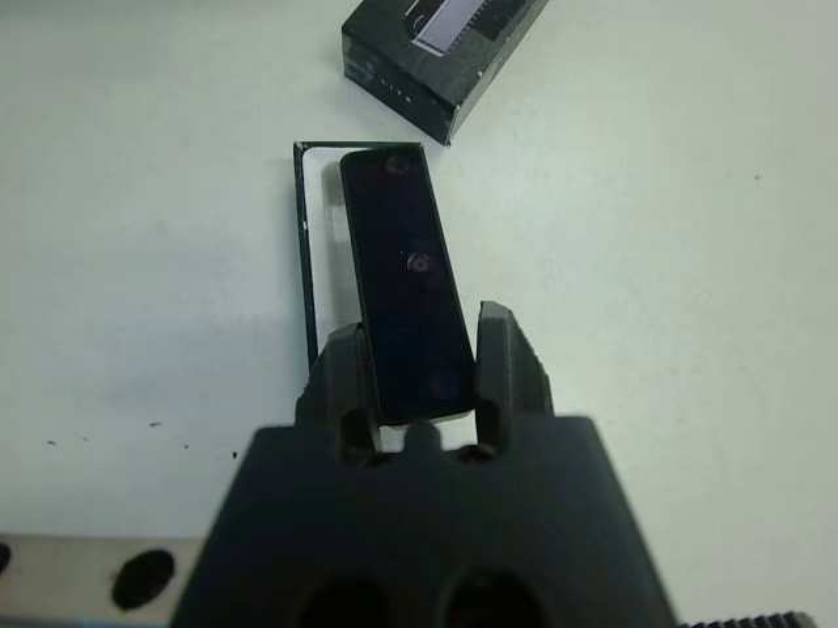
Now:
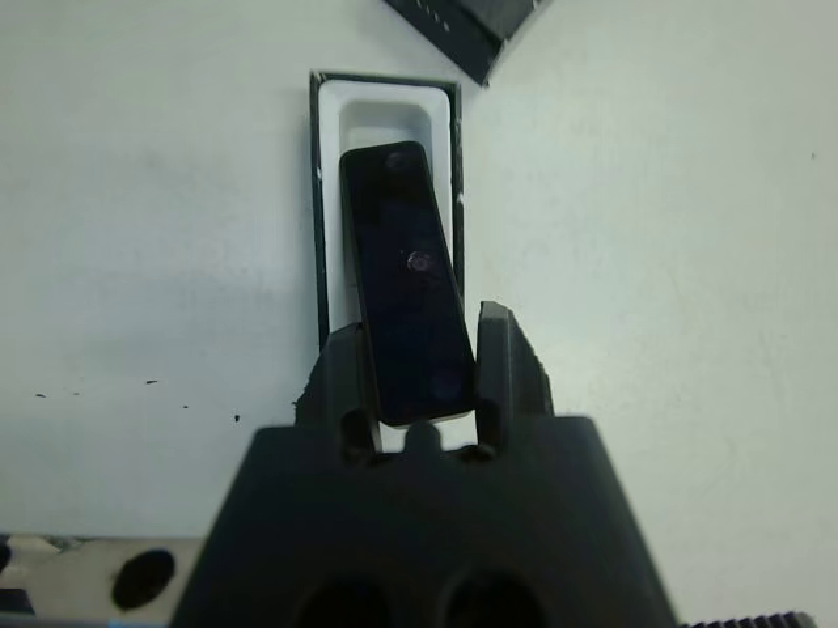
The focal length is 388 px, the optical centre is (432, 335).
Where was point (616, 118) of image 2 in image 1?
[566, 162]
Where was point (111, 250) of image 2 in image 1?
[121, 305]
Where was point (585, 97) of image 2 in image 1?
[537, 147]
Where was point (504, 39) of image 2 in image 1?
[457, 106]
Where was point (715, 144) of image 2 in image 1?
[661, 177]
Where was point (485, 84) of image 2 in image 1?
[446, 143]
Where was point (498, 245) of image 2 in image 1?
[471, 278]
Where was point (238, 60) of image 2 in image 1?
[233, 140]
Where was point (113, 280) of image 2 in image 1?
[121, 332]
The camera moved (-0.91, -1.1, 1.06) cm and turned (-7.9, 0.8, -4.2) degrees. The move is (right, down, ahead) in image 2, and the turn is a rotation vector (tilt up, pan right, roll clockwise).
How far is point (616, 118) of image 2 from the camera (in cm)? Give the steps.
Same point in image 1: (566, 162)
Lens distortion: small
Without the rotation = (566, 162) rotated by (7.9, -0.8, 4.2) degrees = (585, 106)
Parallax in x = 585 − 616 = -31 px
Pixels from centre = 585 − 432 = 153 px
Depth = (focal length × move right − pixels from centre × move ahead) ÷ parallax = (388 × (-0.91) − 153 × 1.06) ÷ (-31) = (-353.08 − 162.18) ÷ (-31) = -515.26 ÷ (-31) = 16.6 cm
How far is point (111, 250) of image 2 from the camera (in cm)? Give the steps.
Same point in image 1: (121, 305)
Lens distortion: small
Without the rotation = (121, 305) rotated by (7.9, -0.8, 4.2) degrees = (109, 226)
Parallax in y = 226 − 250 = -24 px
Pixels from centre = 226 − 335 = -109 px
Depth = (focal length × move down − pixels from centre × move ahead) ÷ parallax = (388 × (-1.1) − (-109) × 1.06) ÷ (-24) = (-426.8 − (-115.54)) ÷ (-24) = -311.26 ÷ (-24) = 13.0 cm
